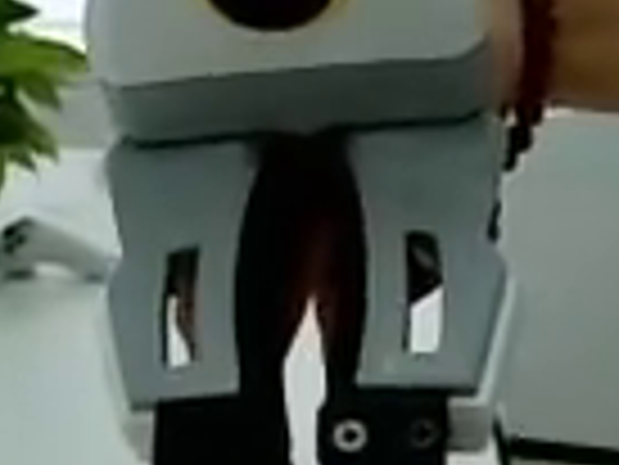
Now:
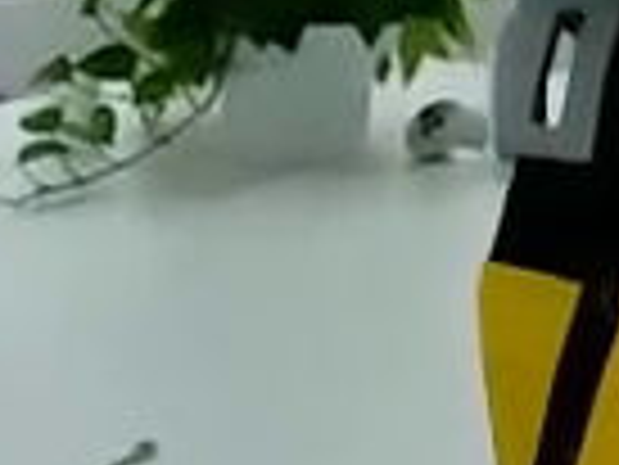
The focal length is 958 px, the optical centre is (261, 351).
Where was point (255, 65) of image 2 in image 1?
out of view
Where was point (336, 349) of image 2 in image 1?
out of view
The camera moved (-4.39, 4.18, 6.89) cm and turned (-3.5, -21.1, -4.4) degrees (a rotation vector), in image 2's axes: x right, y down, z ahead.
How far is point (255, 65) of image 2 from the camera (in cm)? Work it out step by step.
Same point in image 1: out of view, so can't triangulate
Estimated depth ≈ 76.8 cm
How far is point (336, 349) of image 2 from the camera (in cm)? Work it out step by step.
Same point in image 1: out of view, so can't triangulate
Estimated depth ≈ 44.0 cm
